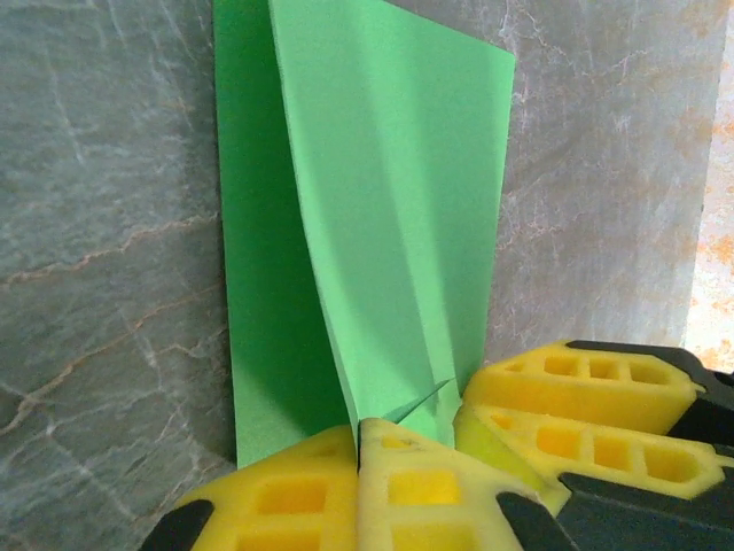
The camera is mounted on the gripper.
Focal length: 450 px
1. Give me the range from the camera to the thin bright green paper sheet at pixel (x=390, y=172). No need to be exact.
4 inches
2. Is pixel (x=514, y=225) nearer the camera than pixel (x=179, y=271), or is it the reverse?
pixel (x=179, y=271)
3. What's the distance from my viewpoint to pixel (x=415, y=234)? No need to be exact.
5 inches
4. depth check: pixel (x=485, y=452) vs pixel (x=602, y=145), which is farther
pixel (x=602, y=145)
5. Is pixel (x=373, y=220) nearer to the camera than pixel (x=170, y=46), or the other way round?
pixel (x=170, y=46)
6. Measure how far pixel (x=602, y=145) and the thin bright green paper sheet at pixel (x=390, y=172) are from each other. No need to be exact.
7 inches
